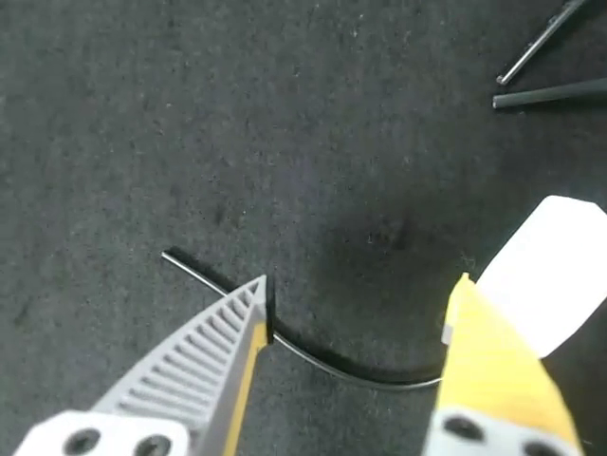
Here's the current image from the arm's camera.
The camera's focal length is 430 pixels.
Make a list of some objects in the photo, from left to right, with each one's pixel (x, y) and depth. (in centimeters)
- white plastic piece: [118, 435], 7.0 cm
- white plastic piece: [193, 378], 8.8 cm
- thin black cable: [340, 367], 15.9 cm
- white plastic piece: [550, 276], 12.2 cm

